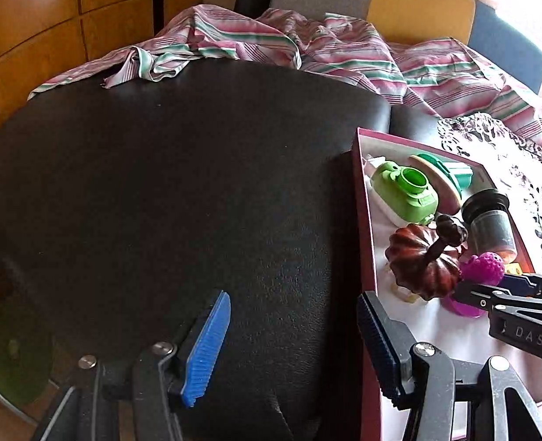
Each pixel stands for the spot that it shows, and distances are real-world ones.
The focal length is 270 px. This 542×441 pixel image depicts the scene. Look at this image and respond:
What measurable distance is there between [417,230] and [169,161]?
0.822 feet

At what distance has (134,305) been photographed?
0.174 metres

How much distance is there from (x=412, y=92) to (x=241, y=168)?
525 millimetres

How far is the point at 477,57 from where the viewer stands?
20.90 inches

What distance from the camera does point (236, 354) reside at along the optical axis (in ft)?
0.519

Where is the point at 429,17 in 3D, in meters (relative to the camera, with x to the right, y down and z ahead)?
(0.524, -0.705, 0.608)

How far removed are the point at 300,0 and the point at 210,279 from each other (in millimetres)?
1030

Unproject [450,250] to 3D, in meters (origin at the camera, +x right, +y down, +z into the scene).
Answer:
(0.135, 0.023, 0.170)

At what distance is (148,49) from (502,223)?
28.47 inches

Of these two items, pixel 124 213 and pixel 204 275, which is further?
pixel 124 213

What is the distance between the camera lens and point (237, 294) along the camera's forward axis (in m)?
0.186

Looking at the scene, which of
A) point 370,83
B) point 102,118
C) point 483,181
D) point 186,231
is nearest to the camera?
point 186,231

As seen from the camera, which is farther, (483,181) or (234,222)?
(483,181)

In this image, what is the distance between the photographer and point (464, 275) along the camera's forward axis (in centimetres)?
17.3

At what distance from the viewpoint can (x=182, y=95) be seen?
1.253 feet

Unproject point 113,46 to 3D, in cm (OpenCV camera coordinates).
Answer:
(-61.5, -65.7, 73.9)

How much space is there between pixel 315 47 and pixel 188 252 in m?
0.636

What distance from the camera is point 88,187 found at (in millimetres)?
248

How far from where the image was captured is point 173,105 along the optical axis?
359 mm

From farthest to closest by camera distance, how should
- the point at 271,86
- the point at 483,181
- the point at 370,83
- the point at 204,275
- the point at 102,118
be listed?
the point at 370,83
the point at 271,86
the point at 102,118
the point at 483,181
the point at 204,275

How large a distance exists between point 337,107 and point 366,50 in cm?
33.3

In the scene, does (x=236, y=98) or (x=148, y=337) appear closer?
(x=148, y=337)

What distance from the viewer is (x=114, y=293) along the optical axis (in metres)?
0.178
